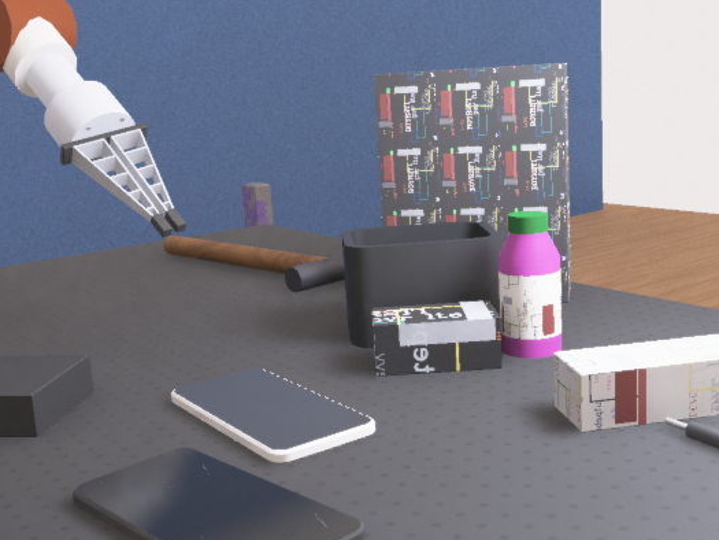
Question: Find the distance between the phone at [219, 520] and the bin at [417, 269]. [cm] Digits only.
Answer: 33.1

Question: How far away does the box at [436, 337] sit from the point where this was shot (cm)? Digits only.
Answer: 67.7

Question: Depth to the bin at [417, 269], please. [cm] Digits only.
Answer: 74.3

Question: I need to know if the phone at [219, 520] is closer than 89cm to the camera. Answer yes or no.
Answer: yes

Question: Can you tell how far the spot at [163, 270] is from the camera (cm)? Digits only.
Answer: 112.5

